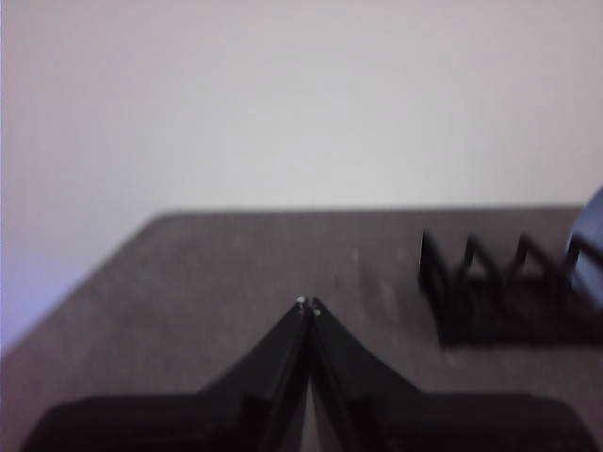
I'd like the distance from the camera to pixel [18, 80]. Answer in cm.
71.6 cm.

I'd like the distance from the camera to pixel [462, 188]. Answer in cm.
78.7 cm.

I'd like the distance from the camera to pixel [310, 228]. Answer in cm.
72.2 cm.

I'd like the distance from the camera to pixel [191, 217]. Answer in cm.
78.1 cm.

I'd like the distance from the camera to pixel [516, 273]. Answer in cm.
53.1 cm.

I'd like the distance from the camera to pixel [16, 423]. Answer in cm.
35.6 cm.

